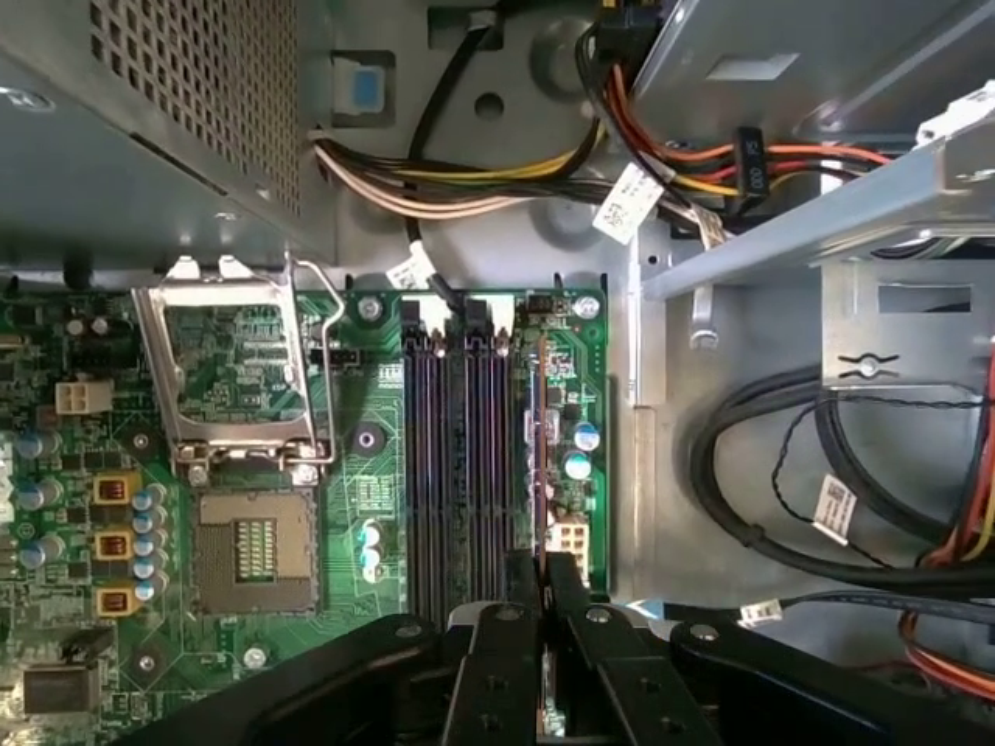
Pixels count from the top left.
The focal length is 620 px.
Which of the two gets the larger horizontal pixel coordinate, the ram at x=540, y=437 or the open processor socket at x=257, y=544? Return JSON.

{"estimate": "the ram"}

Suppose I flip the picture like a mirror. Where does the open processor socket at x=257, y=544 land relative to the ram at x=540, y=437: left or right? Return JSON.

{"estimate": "right"}

